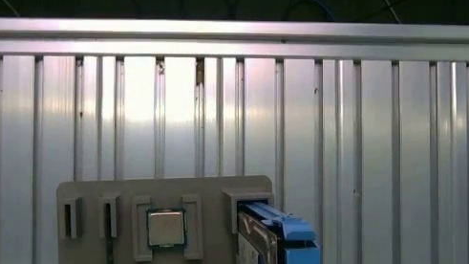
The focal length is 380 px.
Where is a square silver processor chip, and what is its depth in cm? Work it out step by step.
Location: (165, 224)
Opposite edges: (165, 209), (167, 246)
Size in pixels = √((167 − 165)² + (246 − 209)²) = 37 px
Actual size ≈ 3.4 cm
Distance from the camera = focal length × actual size ÷ size in pixels = 380 × 3.4 ÷ 37 = 34.9 cm
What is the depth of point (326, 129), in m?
0.38
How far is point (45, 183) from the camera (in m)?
0.37
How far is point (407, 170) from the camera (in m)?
0.38
